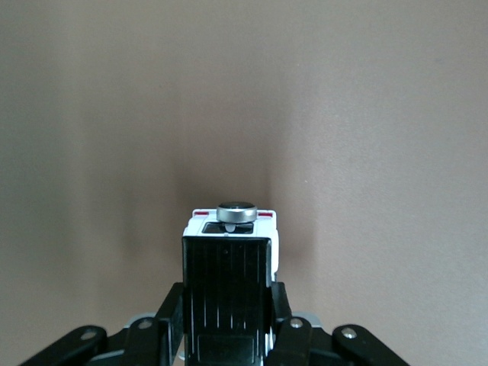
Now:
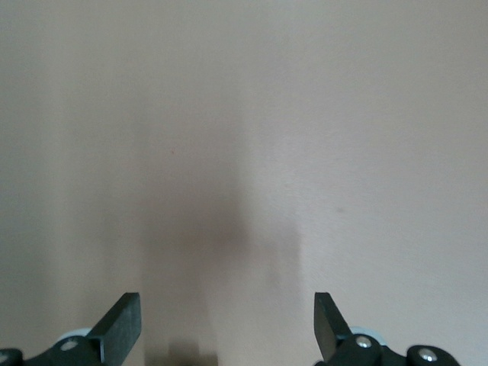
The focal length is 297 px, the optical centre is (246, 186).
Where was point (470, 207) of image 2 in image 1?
out of view
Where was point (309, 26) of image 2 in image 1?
out of view
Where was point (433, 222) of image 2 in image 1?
out of view
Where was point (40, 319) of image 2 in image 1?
[74, 175]
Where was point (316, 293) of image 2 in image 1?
on the gripper
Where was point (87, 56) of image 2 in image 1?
out of view
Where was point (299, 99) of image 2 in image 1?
out of view
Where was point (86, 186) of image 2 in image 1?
[122, 19]
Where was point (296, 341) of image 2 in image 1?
[365, 218]
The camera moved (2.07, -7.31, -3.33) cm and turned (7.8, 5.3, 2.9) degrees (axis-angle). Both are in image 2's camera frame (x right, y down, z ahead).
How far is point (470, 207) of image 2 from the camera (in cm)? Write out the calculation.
In image 1: out of view, so can't triangulate
Depth by eye: about 22.0 cm
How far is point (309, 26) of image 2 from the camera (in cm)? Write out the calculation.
In image 1: out of view, so can't triangulate
Depth by eye: about 22.1 cm
